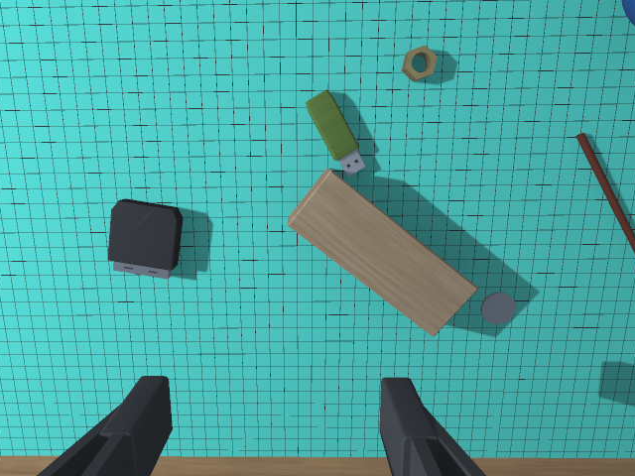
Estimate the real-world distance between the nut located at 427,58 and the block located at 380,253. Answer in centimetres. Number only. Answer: 11.4
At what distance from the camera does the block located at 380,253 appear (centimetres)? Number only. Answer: 23.5
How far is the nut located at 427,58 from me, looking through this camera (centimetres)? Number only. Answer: 23.8
